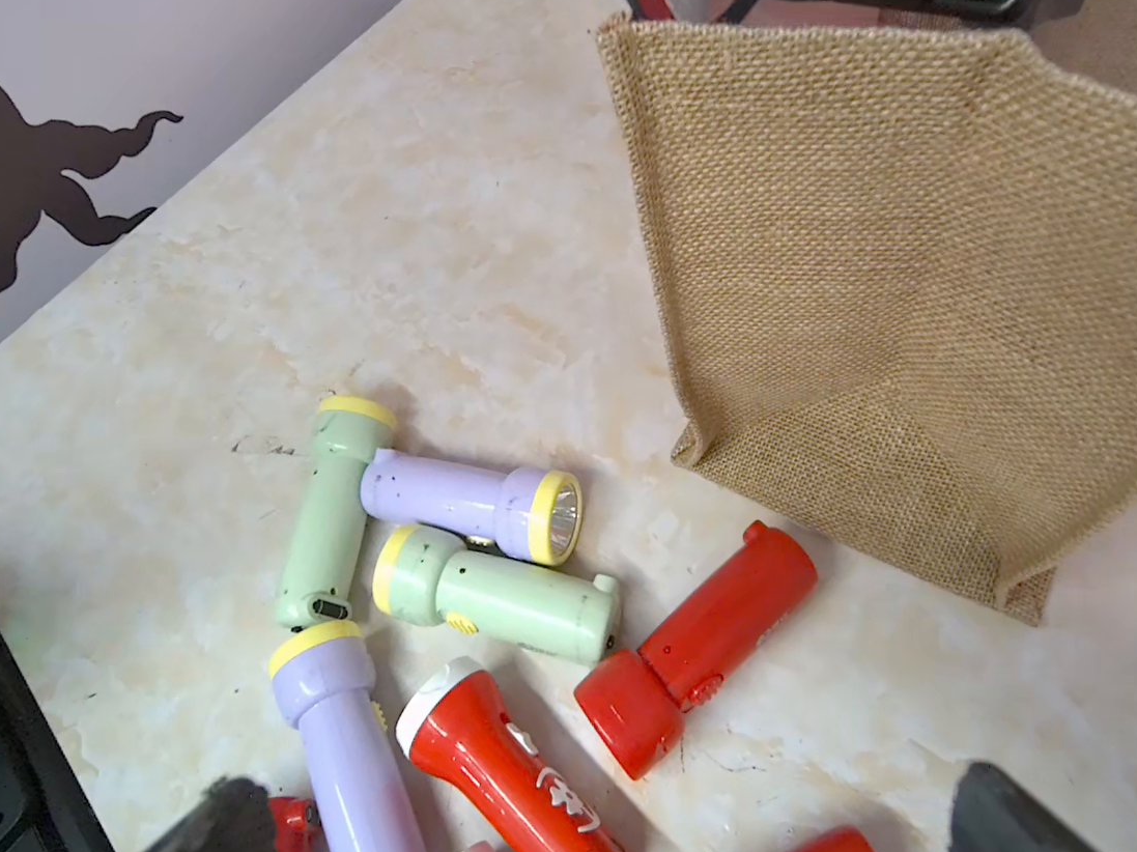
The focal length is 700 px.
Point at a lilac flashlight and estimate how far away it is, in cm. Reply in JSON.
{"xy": [515, 508], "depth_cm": 35.0}
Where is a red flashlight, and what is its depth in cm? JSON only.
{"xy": [640, 693], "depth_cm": 30.2}
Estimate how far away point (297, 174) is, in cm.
57.9
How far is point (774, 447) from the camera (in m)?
0.351
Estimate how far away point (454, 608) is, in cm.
34.3
